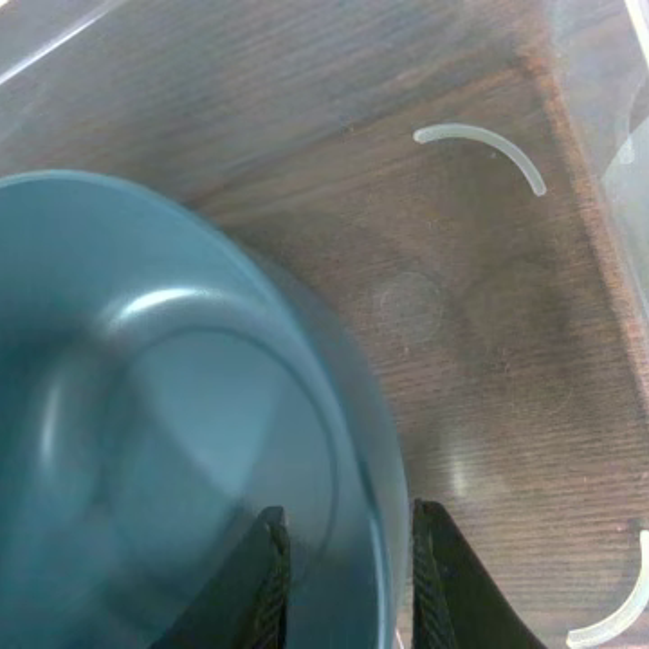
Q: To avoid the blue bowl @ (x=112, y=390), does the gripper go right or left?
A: right
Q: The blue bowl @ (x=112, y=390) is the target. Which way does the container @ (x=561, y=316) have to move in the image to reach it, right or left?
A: left
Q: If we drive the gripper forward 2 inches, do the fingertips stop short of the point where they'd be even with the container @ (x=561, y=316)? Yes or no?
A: yes
